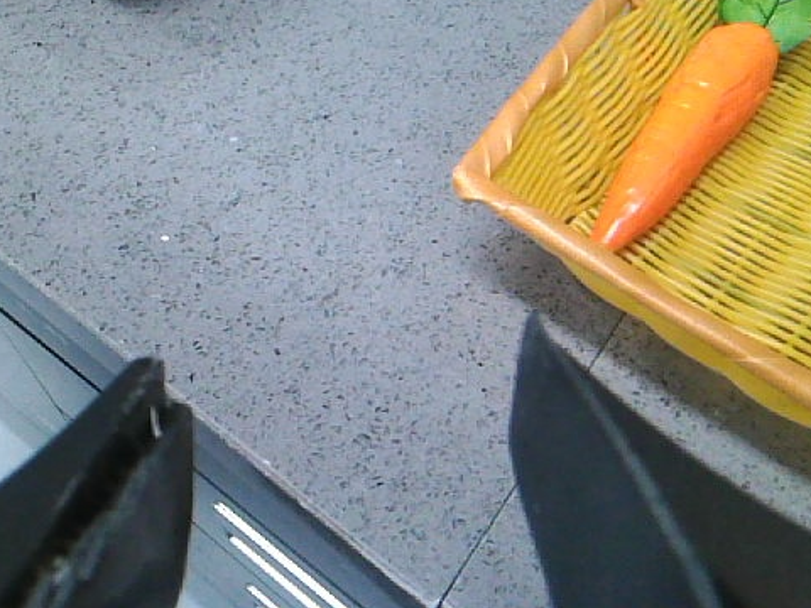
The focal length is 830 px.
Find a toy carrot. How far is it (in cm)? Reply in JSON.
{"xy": [715, 93], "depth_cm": 36.1}
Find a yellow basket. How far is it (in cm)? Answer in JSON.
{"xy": [752, 279], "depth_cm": 34.3}
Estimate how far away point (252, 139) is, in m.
0.401
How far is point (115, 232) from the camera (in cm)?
36.9
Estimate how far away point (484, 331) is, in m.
0.338
